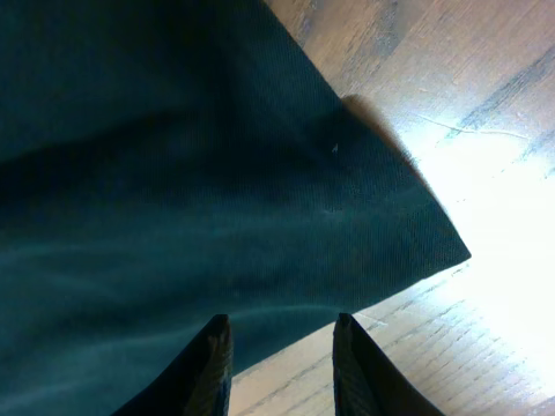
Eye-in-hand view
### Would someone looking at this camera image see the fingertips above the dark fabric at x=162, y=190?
No.

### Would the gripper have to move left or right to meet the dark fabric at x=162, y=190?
Left.

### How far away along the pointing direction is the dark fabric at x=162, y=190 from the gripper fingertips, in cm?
5.8 centimetres.

